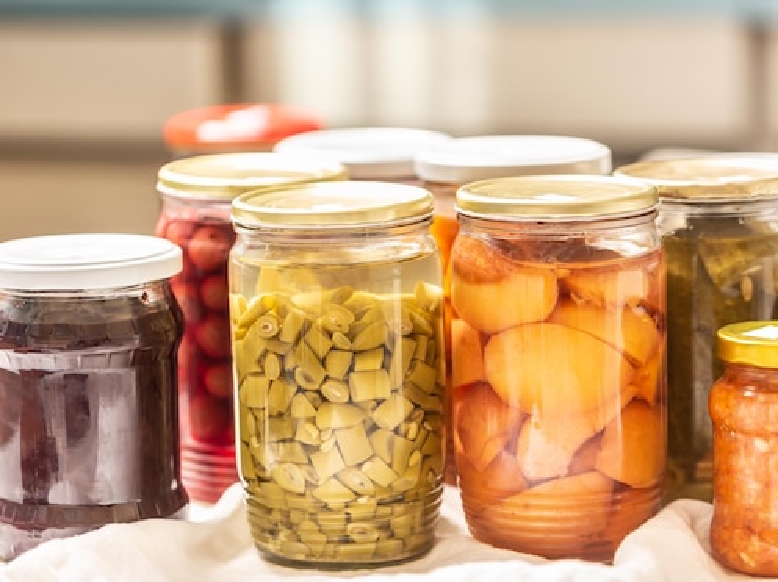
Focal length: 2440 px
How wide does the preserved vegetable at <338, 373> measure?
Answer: 3.4 inches
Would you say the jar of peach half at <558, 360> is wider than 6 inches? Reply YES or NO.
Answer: NO
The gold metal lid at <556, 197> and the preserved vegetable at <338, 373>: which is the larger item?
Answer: Going with the preserved vegetable.
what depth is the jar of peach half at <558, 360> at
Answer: The depth is 39.9 inches.
